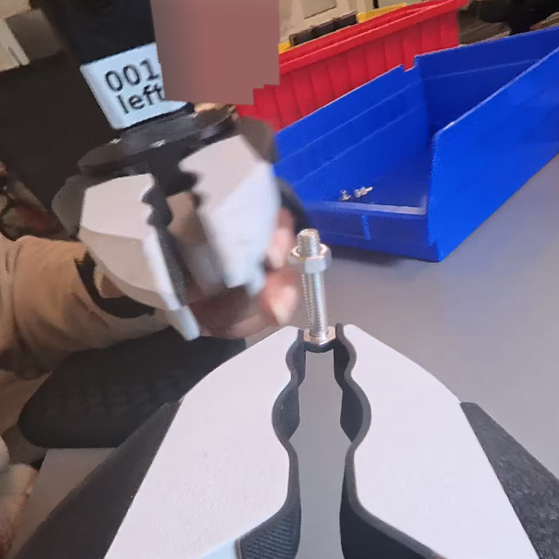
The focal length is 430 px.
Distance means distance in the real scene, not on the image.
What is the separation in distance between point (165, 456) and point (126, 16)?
195 millimetres

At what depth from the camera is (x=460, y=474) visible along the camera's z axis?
70 mm

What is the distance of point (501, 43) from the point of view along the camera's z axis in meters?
0.502

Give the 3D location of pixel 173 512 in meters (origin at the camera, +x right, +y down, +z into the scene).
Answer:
(-0.017, 0.039, 0.067)

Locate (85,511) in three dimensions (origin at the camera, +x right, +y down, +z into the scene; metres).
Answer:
(-0.032, 0.039, 0.068)

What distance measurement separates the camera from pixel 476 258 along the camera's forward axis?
342mm

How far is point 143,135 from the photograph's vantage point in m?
0.227

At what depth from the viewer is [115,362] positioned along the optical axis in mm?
367

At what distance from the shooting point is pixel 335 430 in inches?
9.48

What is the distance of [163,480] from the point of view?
0.073m

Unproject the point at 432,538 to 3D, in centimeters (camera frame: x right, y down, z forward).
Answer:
(2.4, 4.0, 5.8)

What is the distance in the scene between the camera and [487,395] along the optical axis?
0.223 metres

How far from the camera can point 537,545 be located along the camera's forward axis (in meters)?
0.056
